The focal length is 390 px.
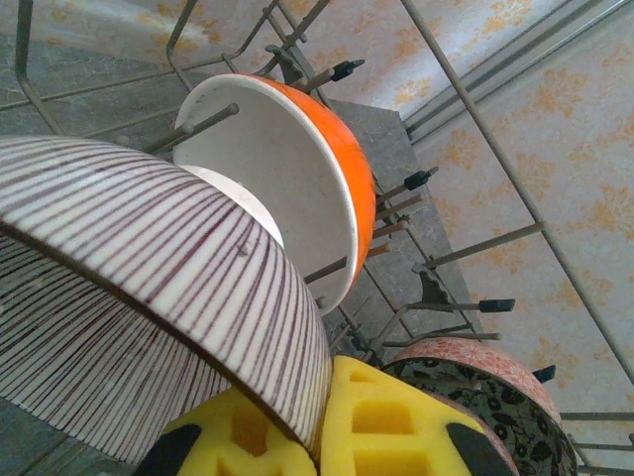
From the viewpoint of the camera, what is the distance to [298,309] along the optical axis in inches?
2.73

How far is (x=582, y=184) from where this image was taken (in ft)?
1.37

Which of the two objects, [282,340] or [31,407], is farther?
[31,407]

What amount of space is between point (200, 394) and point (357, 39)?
32.6 cm

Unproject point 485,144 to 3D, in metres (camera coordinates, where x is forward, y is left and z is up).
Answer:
(0.488, -0.209, 0.114)

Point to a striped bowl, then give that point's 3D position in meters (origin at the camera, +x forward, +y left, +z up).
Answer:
(129,297), at (0.045, 0.022, -0.007)

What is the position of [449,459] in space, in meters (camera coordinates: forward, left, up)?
(0.054, -0.018, -0.032)

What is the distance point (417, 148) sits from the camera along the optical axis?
21.71 inches

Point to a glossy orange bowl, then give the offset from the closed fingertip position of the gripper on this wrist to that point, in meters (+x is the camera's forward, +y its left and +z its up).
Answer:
[349,169], offset (0.055, -0.010, 0.060)

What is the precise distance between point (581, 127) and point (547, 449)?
13.37 inches

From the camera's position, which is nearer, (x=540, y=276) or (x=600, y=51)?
(x=600, y=51)

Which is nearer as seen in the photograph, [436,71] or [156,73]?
[156,73]

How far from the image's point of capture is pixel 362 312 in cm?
31.9

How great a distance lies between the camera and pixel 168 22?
266 mm

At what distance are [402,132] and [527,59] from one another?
0.15 meters

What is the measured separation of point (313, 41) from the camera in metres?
0.33

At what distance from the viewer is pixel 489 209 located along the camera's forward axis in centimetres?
49.3

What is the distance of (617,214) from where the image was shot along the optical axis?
0.40 meters

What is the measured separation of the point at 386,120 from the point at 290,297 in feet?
1.47

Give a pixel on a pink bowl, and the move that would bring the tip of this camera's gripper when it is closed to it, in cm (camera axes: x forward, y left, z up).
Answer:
[456,349], offset (11.9, -7.4, -2.8)
